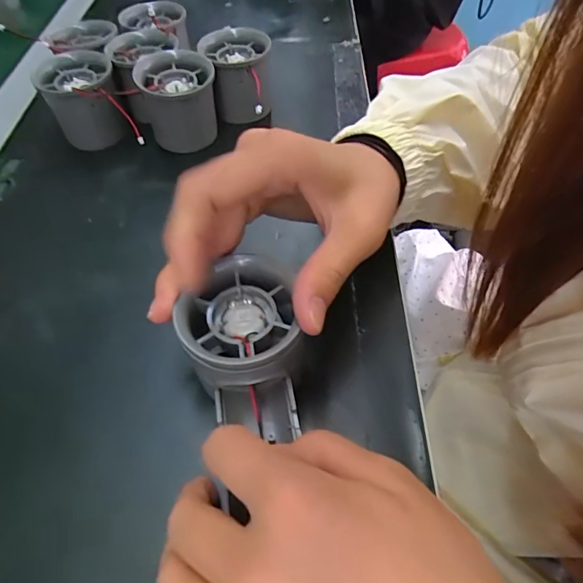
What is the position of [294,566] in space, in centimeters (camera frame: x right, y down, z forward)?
(0.1, 7.2, 11.5)

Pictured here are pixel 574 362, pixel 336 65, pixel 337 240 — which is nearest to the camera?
pixel 337 240

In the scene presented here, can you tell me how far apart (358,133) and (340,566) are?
198mm

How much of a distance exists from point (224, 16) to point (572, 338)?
1.695ft

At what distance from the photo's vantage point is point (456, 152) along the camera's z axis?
0.24 metres

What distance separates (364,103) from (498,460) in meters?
0.30

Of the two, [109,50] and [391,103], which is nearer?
[391,103]

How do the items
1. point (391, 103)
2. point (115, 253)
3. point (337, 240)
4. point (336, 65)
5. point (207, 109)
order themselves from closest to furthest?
point (337, 240)
point (391, 103)
point (115, 253)
point (207, 109)
point (336, 65)

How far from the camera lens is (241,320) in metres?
0.20

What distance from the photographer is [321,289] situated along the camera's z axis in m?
0.18

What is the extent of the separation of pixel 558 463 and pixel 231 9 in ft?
1.84

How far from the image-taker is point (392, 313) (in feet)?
0.80

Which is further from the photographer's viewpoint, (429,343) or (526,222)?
(429,343)

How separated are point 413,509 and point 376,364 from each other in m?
0.12

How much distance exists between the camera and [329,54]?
0.43m

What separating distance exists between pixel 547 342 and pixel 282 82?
0.36m

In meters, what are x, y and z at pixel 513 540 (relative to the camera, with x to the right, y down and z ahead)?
(0.149, 0.168, 0.293)

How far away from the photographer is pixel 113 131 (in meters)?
0.34

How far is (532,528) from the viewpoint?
284mm

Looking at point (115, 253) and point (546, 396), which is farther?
point (115, 253)

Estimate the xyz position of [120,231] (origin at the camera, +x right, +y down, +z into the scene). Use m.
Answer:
(-0.117, -0.041, 0.297)

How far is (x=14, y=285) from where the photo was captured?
0.885ft

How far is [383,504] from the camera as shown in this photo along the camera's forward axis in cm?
12.9
